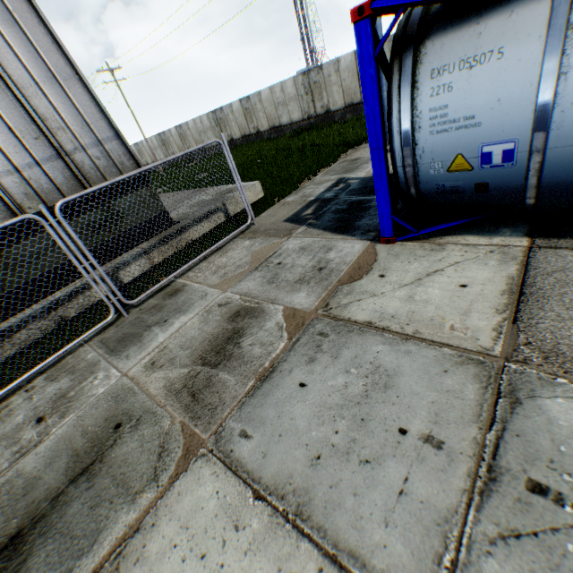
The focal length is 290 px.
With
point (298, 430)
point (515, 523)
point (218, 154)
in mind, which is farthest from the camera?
point (218, 154)

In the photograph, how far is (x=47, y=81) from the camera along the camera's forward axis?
6.34 metres

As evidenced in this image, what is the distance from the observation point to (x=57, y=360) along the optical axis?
4.86 meters

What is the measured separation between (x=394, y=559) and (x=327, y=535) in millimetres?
423

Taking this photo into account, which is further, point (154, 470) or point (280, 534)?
point (154, 470)

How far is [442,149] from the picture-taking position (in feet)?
11.6

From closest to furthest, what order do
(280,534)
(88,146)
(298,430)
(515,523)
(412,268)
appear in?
(515,523)
(280,534)
(298,430)
(412,268)
(88,146)

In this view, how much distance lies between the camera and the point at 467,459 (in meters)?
2.03

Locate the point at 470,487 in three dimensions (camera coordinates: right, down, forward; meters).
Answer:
(1.22, 1.33, 1.90)

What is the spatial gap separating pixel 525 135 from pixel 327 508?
4009 millimetres

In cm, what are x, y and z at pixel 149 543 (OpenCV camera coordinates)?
(-104, 197, 219)

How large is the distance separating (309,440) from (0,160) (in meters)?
7.84

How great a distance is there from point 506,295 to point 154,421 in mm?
4108

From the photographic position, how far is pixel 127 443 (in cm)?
302

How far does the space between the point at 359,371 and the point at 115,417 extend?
2869mm

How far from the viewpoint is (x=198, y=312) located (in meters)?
4.76

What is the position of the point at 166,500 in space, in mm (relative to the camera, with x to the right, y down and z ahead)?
(-1007, 1807, 2414)

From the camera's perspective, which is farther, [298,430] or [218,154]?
[218,154]

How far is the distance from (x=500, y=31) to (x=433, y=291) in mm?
2681

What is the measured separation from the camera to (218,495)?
7.63 feet

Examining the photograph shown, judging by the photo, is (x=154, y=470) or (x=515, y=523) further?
(x=154, y=470)

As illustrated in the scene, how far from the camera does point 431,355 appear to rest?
2.80m

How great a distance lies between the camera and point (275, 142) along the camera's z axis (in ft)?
67.9
